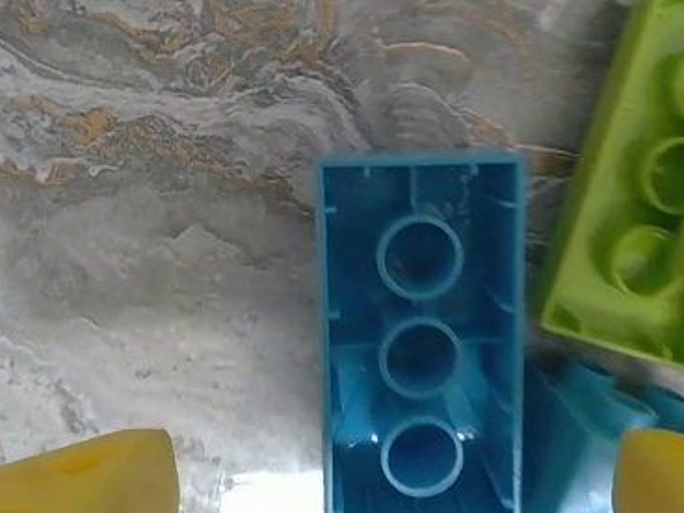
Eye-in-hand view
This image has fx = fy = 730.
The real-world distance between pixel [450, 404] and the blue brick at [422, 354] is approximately 1.1 centimeters.
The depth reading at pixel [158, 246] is 13.2 centimeters.
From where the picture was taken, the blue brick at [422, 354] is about 12.0 centimeters away.
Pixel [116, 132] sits 12.8 centimeters from the camera.
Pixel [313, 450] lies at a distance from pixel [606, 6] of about 9.8 centimeters.
